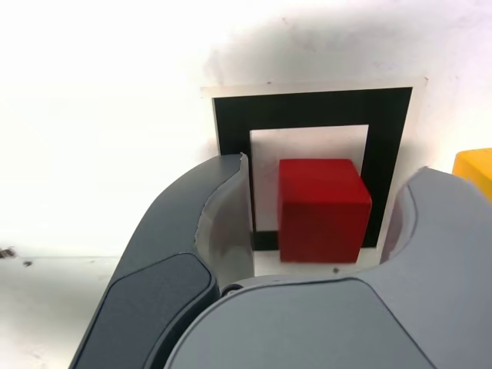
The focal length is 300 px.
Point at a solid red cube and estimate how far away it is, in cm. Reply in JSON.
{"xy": [324, 195], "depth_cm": 13.8}
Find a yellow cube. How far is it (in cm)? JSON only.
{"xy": [473, 163], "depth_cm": 15.2}
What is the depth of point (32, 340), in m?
0.282
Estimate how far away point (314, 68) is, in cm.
14.1
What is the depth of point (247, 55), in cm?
13.9
